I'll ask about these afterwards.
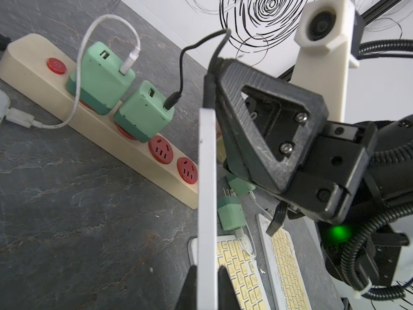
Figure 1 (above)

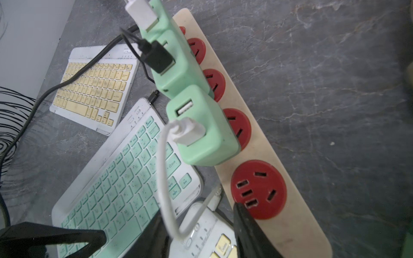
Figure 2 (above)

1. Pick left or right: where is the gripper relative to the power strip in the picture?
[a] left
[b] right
[a] left
